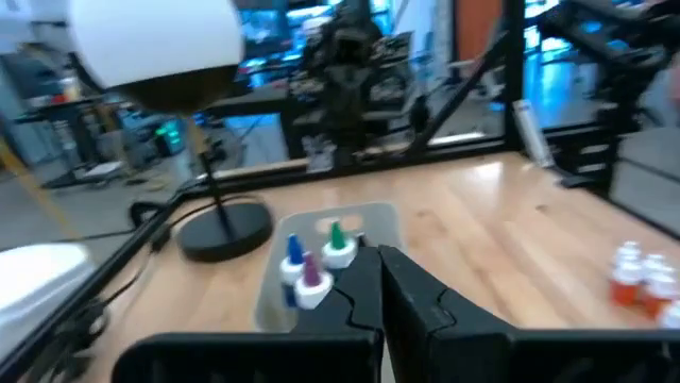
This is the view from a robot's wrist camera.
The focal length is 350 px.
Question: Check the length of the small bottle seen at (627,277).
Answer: Roughly 4.2 centimeters at its longest.

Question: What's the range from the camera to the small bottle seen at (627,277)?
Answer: 31.3 centimeters, roughly.

